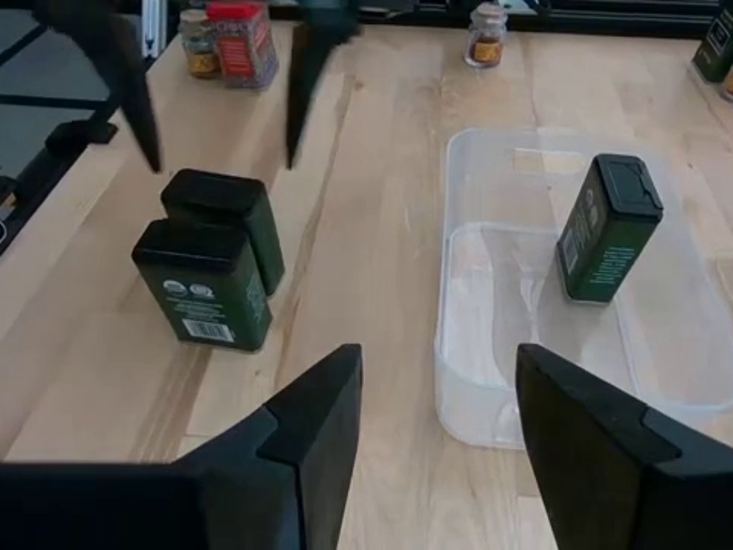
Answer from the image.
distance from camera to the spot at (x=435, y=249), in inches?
Approximately 14.6 inches

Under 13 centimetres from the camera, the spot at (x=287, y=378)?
No

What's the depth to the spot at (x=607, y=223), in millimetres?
Approximately 277 millimetres

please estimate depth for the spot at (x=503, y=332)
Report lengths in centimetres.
Approximately 32.2 centimetres

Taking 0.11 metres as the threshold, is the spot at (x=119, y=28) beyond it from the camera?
Yes

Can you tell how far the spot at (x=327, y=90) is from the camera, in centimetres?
Approximately 52.2 centimetres

